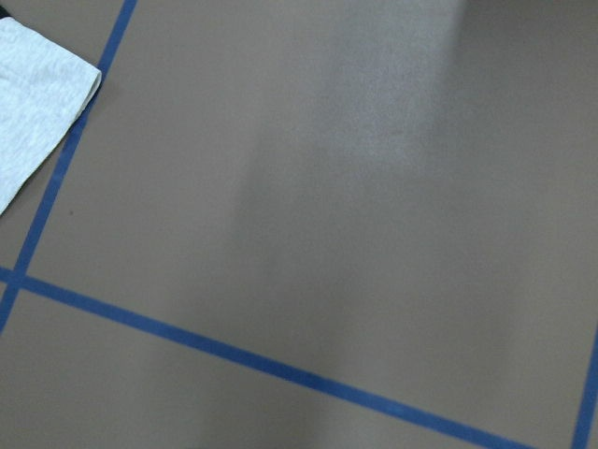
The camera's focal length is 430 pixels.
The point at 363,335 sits 29.8 cm from the camera.
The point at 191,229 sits 31.3 cm from the camera.
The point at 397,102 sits 32.0 cm from the camera.
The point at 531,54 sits 32.2 cm from the camera.
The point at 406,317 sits 29.8 cm from the camera.
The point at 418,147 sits 31.5 cm from the camera.
